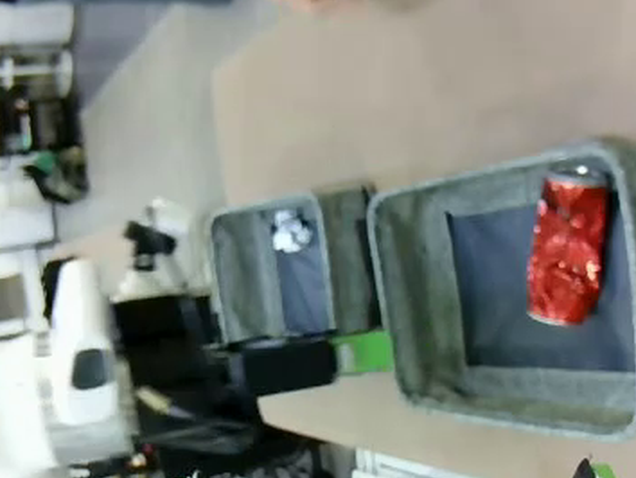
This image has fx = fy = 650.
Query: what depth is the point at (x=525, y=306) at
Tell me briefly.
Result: 0.60m.
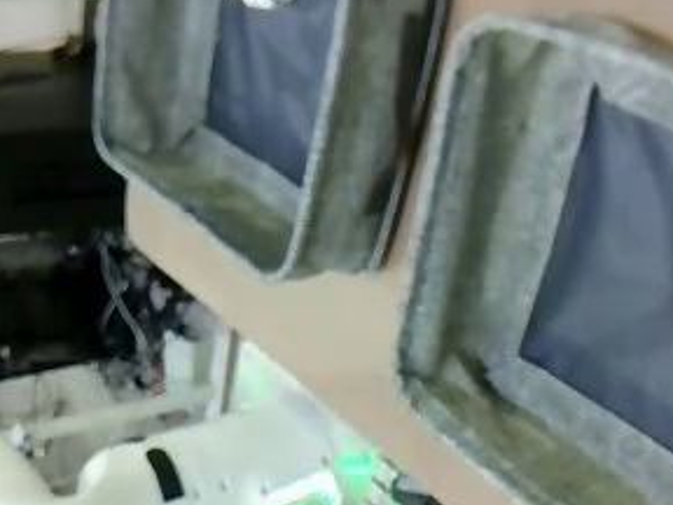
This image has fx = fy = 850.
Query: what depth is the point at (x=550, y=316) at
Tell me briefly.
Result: 0.48m.
